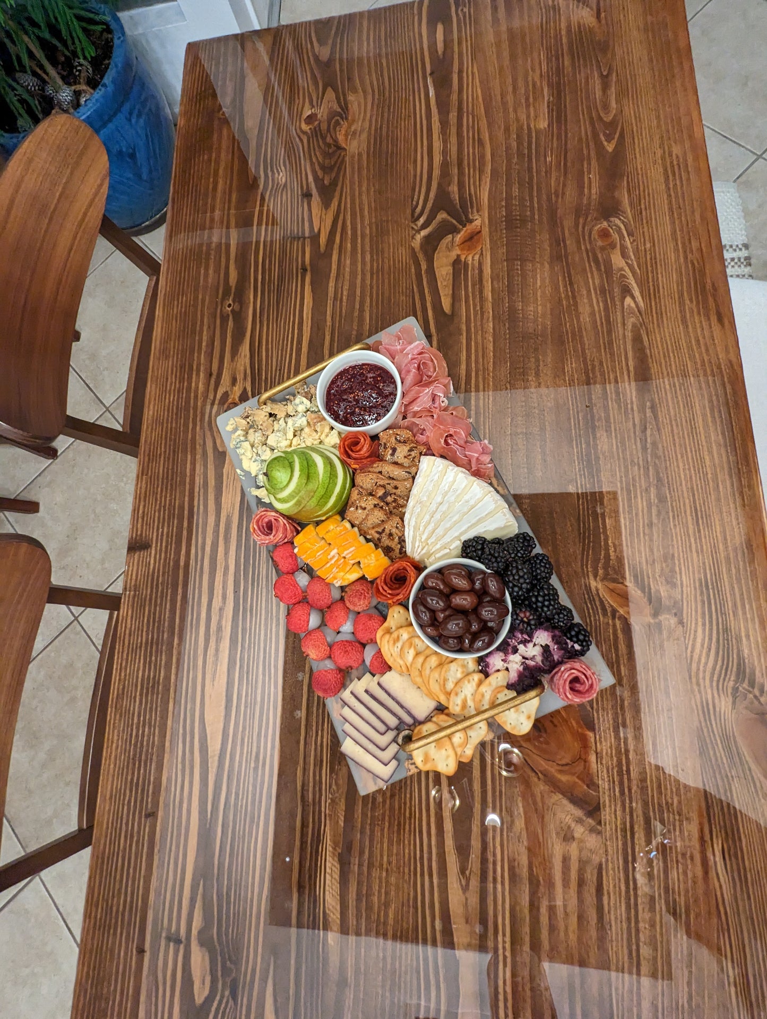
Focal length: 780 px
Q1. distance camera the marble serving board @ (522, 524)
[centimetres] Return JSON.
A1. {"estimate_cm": 86.9}

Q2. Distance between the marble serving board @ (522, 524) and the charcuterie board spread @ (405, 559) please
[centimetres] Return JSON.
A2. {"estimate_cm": 14.0}

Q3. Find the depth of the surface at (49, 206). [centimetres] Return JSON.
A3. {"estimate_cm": 93.8}

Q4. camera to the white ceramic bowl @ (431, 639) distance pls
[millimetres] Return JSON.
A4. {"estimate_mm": 782}

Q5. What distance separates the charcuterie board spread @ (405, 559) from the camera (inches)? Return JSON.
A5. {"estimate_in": 33.0}

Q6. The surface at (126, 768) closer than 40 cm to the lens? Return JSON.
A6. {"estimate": false}

